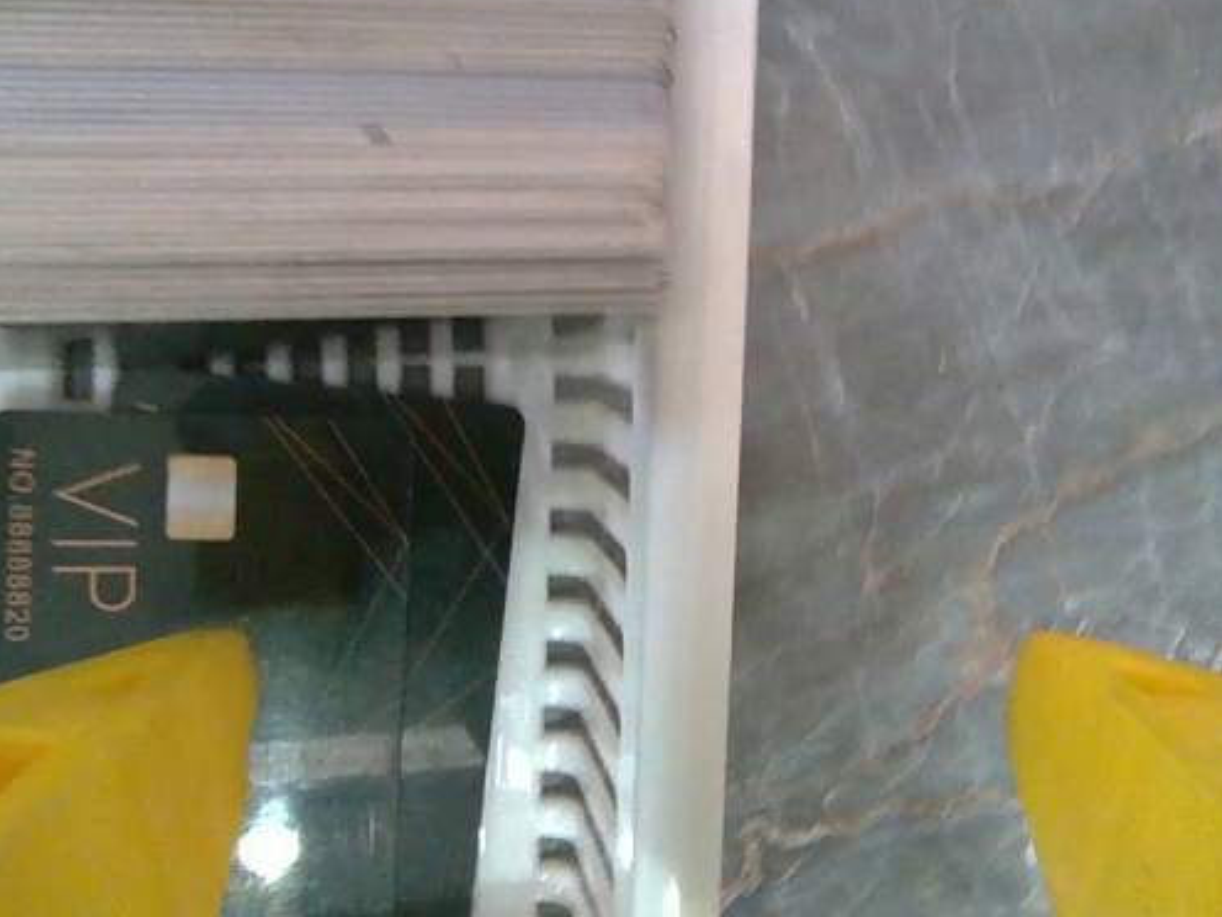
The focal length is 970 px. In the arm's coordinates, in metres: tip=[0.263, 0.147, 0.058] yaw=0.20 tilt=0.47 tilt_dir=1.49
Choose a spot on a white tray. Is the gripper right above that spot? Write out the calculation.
White tray: pixel (700, 104)
Spot straight below the gripper: (619, 633)
Gap right in the image ≈ 0.007 m
Gap up in the image ≈ 0.057 m
Image right, in the arm's axes = (cos(yaw), sin(yaw)) = (cos(0.20), sin(0.20)) = (0.980, 0.199)
Image up, in the arm's axes = (-sin(yaw), cos(yaw)) = (-0.199, 0.980)
Move = gap right * image right + gap up * image up = 0.007 * (0.980, 0.199) + 0.057 * (-0.199, 0.980) = (-0.004, 0.057) m
Target = tip + move = (0.263, 0.147) + (-0.004, 0.057) = (0.259, 0.204) m
Length of the move = sqrt((-0.004)^2 + 0.057^2) = 0.057 m
Lined up (within 0.02 m)? 0.057 >= 0.02, so no
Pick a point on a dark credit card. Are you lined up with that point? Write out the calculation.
Dark credit card: pixel (254, 523)
Spot straight below the gripper: (619, 633)
Gap right in the image ≈ -0.045 m
Gap up in the image ≈ 0.008 m
Image right, in the arm's axes = (cos(yaw), sin(yaw)) = (cos(0.20), sin(0.20)) = (0.980, 0.199)
Image up, in the arm's axes = (-sin(yaw), cos(yaw)) = (-0.199, 0.980)
Move = gap right * image right + gap up * image up = -0.045 * (0.980, 0.199) + 0.008 * (-0.199, 0.980) = (-0.046, -0.001) m
Target = tip + move = (0.263, 0.147) + (-0.046, -0.001) = (0.217, 0.146) m
Length of the move = sqrt((-0.046)^2 + (-0.001)^2) = 0.046 m
Lined up (within 0.02 m)? 0.046 >= 0.02, so no
